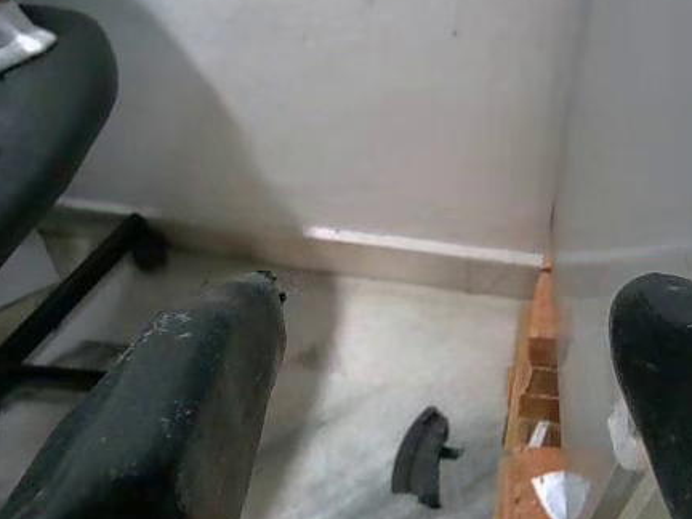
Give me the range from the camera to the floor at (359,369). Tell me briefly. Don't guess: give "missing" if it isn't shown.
I'd estimate 90.1 cm.
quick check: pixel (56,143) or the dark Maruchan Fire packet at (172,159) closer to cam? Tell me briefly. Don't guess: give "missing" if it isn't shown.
missing
